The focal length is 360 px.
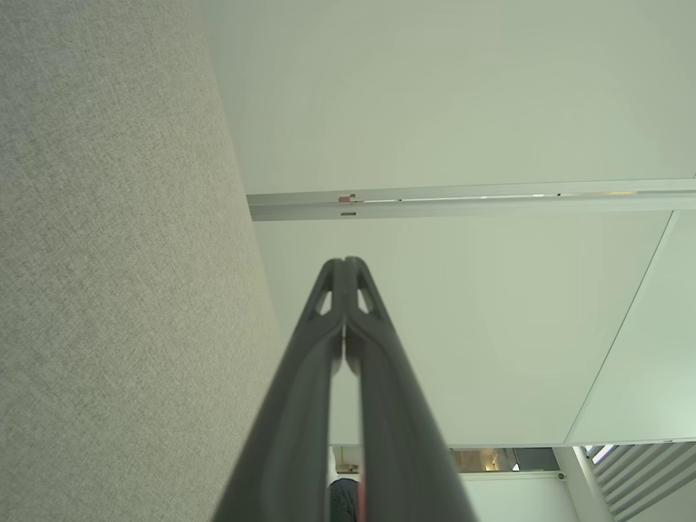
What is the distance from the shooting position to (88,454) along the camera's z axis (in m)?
0.185

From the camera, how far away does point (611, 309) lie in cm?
88.3

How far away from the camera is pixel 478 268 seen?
0.840 meters

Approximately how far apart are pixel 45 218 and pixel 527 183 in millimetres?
770

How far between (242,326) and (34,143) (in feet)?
0.960

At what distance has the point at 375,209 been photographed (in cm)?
77.1

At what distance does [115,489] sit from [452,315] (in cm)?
82.7

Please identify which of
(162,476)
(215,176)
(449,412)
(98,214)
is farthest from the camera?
(449,412)

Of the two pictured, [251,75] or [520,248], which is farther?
[520,248]

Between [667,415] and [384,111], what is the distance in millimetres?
1271

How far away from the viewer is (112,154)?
19.6cm

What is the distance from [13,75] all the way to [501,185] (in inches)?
29.39

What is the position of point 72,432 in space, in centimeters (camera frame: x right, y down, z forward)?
(-14.4, 9.0, 17.6)

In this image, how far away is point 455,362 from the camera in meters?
1.023

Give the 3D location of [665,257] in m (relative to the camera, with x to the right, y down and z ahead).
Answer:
(0.705, -0.009, 0.789)

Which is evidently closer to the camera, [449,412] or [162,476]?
[162,476]

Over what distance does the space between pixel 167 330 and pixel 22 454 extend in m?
0.113

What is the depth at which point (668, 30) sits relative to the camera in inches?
21.90

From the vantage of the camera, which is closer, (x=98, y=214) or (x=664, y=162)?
(x=98, y=214)

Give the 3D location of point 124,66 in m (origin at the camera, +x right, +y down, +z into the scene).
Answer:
(-0.139, -0.121, 0.206)

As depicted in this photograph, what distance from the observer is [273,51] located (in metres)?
0.607

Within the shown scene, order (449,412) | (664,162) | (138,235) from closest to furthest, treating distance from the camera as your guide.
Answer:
(138,235) → (664,162) → (449,412)

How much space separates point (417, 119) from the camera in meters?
0.662
